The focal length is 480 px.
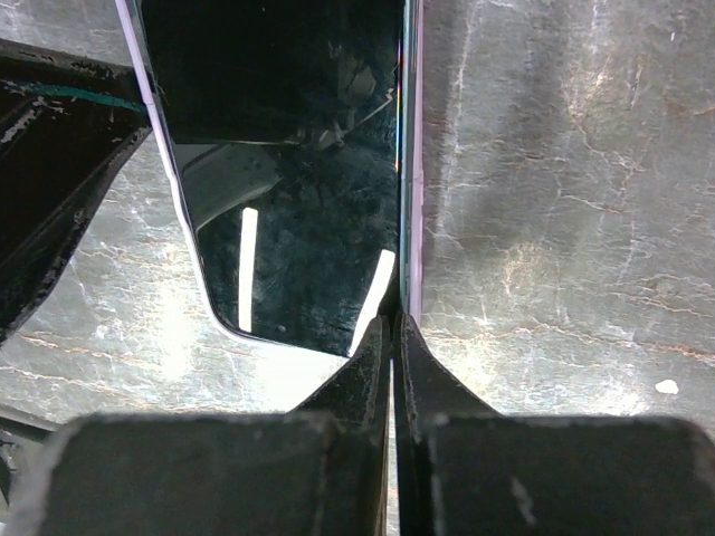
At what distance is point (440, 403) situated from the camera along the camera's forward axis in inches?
3.16

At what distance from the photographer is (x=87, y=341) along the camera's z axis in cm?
22.7

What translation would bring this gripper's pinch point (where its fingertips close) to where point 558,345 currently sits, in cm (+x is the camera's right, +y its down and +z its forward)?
(5.7, 0.8, 0.9)

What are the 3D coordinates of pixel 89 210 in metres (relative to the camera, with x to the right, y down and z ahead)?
(-0.066, -0.014, 0.125)

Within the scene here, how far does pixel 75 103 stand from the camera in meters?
0.121

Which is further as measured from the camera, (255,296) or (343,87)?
(255,296)

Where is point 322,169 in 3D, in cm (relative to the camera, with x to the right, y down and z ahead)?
(-1.0, -2.8, 13.7)

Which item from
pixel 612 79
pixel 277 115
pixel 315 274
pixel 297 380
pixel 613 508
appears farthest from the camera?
pixel 297 380

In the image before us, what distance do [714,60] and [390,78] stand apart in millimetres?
76

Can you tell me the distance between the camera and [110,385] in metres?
0.242

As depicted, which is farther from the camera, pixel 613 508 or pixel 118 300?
pixel 118 300

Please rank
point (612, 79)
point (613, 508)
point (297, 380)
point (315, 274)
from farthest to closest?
point (297, 380) > point (315, 274) > point (612, 79) > point (613, 508)

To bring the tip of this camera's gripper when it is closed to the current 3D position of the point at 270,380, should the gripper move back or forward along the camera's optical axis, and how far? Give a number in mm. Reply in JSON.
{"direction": "forward", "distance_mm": 59}

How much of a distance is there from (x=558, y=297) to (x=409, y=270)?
4.8 centimetres

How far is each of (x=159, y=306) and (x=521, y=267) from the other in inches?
5.63

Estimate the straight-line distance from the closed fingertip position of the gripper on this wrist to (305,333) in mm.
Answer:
36

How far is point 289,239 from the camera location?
0.501 ft

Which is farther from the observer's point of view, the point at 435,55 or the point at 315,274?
the point at 315,274

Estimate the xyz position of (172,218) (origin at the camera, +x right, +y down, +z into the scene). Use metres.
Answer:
(-0.064, -0.017, 0.175)

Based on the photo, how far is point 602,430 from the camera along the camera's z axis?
0.032 m

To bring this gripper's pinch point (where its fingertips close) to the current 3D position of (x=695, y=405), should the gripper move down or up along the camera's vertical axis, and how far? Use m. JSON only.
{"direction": "down", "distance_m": 0.030}

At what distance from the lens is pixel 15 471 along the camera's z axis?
1.034 feet

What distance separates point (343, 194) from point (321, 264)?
2.5 cm

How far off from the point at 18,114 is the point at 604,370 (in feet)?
0.586

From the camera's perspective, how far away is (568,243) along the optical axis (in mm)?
138

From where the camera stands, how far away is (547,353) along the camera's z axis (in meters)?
0.161

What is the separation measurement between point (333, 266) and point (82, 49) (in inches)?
3.87
